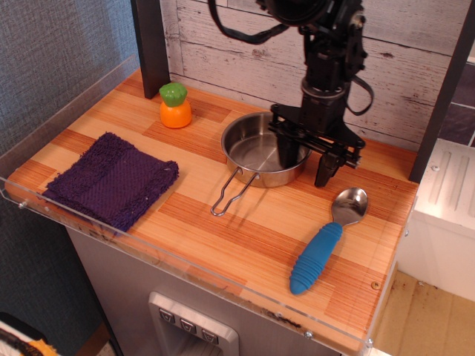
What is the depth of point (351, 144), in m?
0.424
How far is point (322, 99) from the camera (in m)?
0.402
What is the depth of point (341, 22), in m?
0.335
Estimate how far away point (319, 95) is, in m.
0.402
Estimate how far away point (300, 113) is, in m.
0.435
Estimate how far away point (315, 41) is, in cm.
40.3
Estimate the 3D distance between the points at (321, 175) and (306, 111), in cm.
7.1
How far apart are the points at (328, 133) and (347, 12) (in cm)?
12.9
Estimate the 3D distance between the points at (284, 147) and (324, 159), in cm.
4.7
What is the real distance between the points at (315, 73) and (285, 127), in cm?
7.9
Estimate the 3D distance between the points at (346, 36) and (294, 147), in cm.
15.4
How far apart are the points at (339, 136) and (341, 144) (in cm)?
1.2
